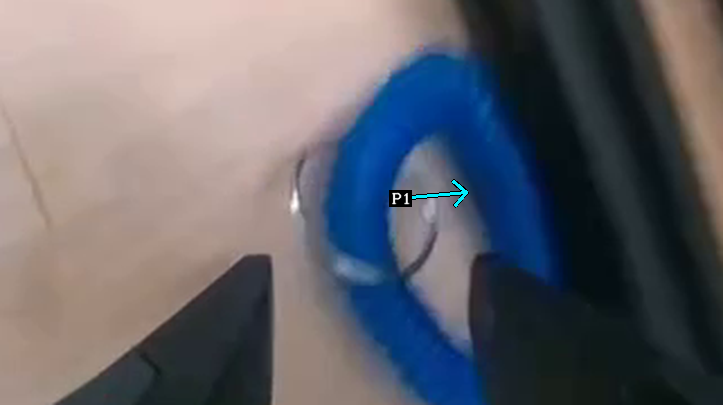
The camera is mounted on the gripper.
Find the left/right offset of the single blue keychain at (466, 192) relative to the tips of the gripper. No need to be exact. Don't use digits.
twelve millimetres to the right

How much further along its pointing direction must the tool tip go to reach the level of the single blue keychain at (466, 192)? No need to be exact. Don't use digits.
eleven millimetres

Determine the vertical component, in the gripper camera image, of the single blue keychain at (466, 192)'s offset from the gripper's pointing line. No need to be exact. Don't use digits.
twelve millimetres up

